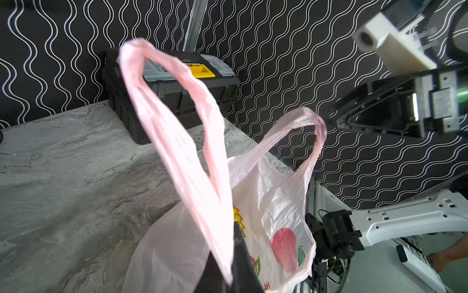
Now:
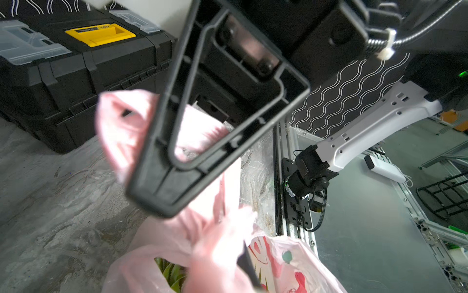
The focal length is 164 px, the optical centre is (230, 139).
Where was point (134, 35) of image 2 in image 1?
[214, 75]
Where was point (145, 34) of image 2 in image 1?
[221, 76]
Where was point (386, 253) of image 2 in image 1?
out of view
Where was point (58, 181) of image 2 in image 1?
[131, 164]
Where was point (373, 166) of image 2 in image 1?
[405, 260]
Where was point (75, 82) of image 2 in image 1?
[171, 99]
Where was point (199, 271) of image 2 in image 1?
moved
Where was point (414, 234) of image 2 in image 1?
out of view
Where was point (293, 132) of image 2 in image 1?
[322, 192]
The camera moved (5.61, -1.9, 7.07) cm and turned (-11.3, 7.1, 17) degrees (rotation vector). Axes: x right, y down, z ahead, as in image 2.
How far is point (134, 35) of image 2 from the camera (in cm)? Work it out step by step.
Same point in image 1: (214, 75)
Lens distortion: small, but non-square pixels can throw off triangulation
Depth: about 40.4 cm
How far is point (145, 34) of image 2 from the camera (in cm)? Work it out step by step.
Same point in image 1: (221, 76)
Lens distortion: small, but non-square pixels can throw off triangulation
Depth: about 42.7 cm
